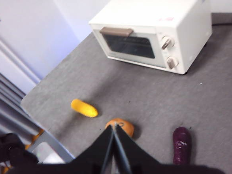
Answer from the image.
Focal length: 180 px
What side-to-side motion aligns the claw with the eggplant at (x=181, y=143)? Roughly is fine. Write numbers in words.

Right: six inches

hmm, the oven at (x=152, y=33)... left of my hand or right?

Right

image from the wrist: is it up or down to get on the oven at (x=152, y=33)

Up

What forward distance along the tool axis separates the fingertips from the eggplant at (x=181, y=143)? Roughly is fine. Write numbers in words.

Nine inches

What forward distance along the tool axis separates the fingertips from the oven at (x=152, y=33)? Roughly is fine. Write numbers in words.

Seventeen inches

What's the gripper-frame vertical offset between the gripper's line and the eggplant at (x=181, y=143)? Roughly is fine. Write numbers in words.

Down: eight inches

